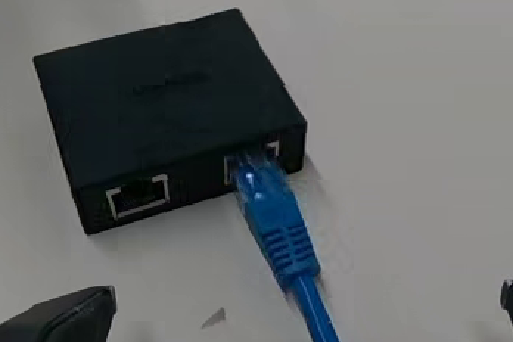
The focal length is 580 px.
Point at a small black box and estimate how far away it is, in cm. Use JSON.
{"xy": [152, 106], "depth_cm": 14.2}
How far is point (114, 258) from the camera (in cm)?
14.0
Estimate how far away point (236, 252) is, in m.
0.14
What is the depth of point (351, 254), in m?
0.14
